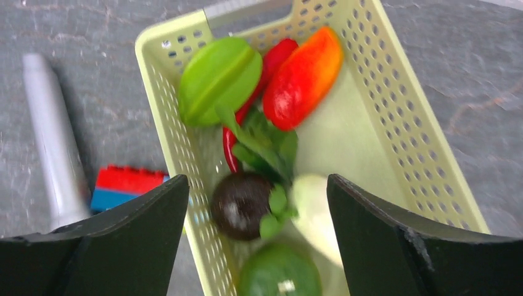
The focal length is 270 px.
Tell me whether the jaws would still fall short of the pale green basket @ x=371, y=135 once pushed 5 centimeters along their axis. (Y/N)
Y.
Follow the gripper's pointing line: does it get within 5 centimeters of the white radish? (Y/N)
N.
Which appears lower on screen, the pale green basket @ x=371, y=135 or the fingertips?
The fingertips.
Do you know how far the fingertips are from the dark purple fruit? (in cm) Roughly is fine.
8
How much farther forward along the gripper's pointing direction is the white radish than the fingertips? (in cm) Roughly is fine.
3
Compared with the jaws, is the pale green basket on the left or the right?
right
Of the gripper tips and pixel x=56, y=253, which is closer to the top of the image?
The gripper tips.
